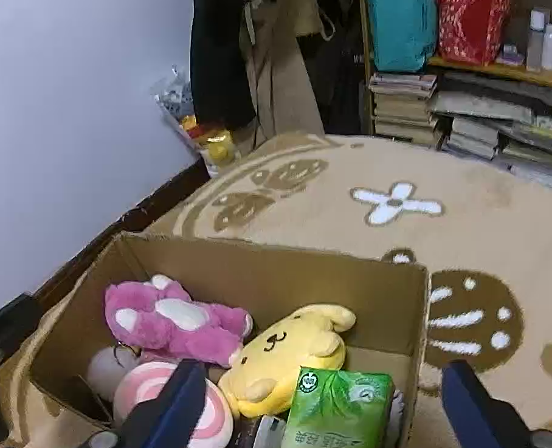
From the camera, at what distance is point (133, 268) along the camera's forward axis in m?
0.314

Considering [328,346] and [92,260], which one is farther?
[92,260]

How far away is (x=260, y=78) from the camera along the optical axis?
1.110 m

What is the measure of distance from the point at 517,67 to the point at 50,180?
4.629 ft

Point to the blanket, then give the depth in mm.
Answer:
[538,251], 328 mm

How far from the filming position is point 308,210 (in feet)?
1.473

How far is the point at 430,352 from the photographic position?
27.7 centimetres

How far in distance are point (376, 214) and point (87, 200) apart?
1.026 meters

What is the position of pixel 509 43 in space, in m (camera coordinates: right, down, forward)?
(0.688, -0.587, 0.897)

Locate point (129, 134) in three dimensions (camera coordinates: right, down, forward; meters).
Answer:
(-0.494, -0.308, 1.172)

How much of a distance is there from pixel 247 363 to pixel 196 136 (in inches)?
41.99

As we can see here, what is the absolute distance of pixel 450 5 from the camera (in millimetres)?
812

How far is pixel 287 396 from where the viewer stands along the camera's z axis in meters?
0.214

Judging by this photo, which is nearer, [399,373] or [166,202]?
[399,373]

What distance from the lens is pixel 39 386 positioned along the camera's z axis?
196 millimetres

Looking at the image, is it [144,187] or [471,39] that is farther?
[144,187]

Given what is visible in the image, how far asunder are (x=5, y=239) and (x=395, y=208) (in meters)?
1.089

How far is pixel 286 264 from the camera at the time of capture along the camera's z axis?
0.816 feet
